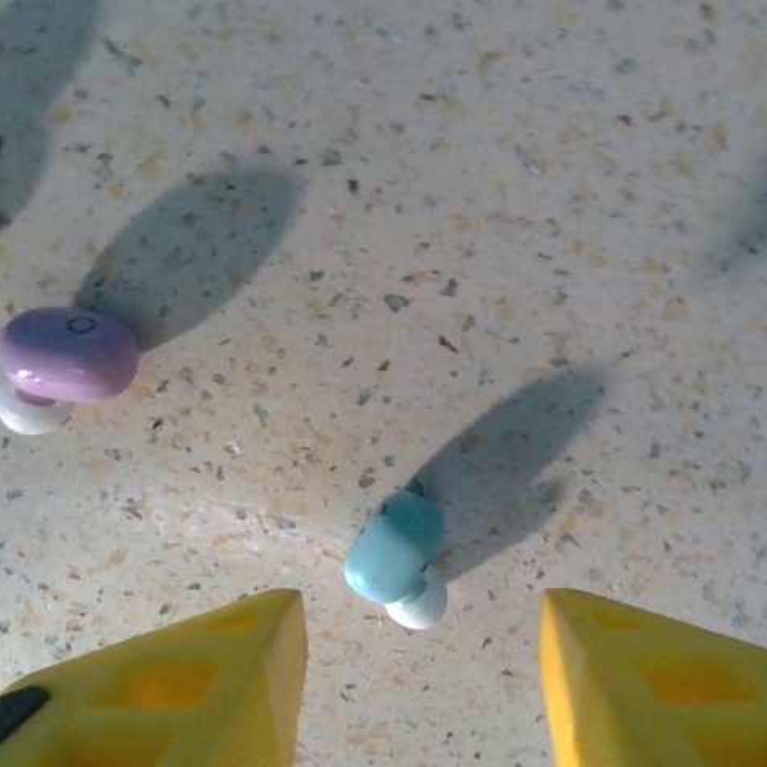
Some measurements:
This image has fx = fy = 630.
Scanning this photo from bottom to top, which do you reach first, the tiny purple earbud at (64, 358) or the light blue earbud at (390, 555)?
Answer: the light blue earbud
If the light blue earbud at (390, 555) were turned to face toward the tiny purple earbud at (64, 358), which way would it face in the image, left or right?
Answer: left
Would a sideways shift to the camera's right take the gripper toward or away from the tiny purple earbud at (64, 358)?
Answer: away from
